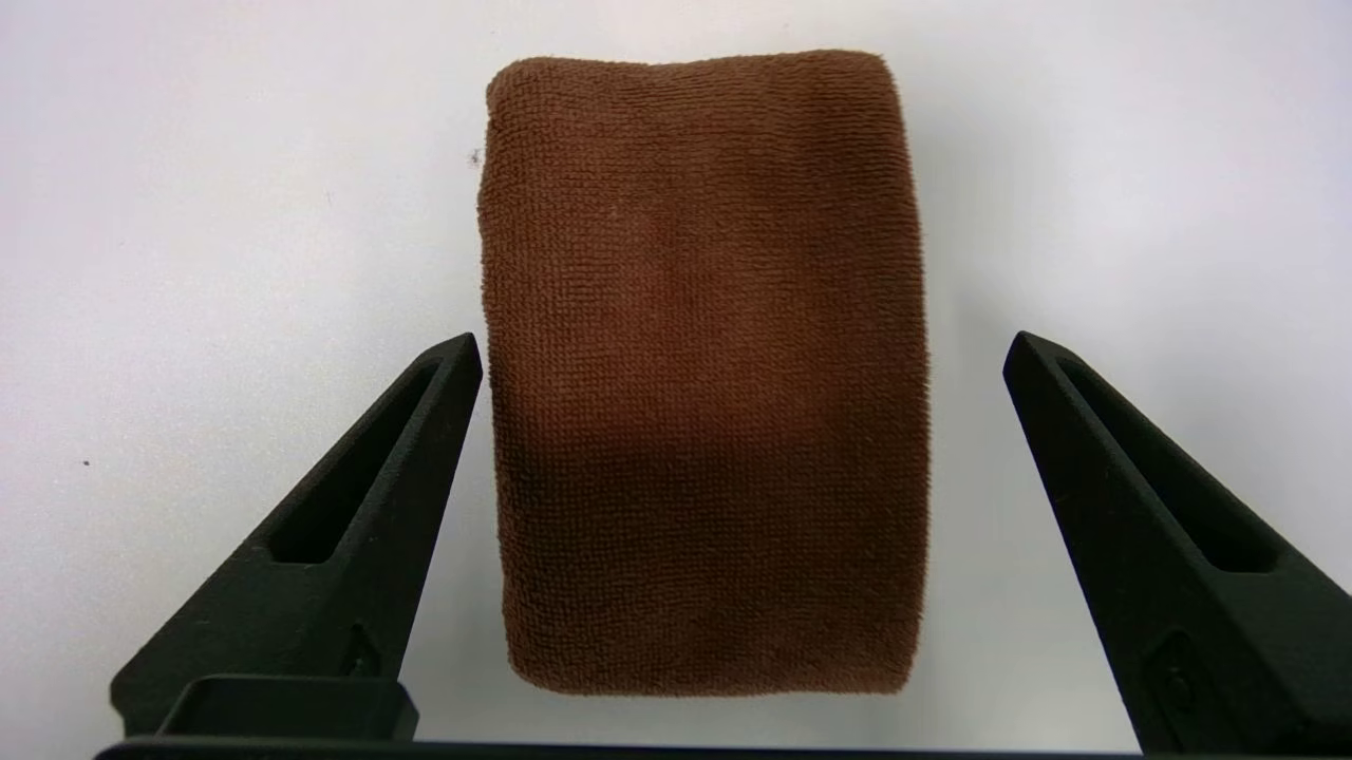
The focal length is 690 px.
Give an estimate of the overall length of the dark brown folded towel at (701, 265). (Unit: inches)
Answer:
about 5 inches
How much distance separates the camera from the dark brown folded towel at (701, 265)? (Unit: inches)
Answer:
about 5 inches
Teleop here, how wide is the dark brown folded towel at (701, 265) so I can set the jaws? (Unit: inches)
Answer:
about 3 inches
